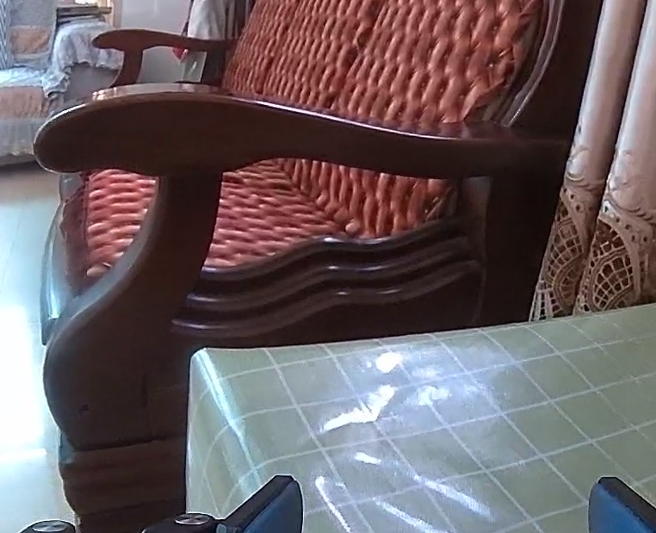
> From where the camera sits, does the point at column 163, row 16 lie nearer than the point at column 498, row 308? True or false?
false
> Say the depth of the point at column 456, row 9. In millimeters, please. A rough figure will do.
848 millimetres
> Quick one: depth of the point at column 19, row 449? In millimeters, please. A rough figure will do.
883 millimetres
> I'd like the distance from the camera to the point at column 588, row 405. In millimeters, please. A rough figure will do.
322 millimetres
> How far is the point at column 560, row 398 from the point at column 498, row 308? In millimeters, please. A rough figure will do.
431 millimetres
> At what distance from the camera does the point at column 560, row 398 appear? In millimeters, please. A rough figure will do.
327 millimetres
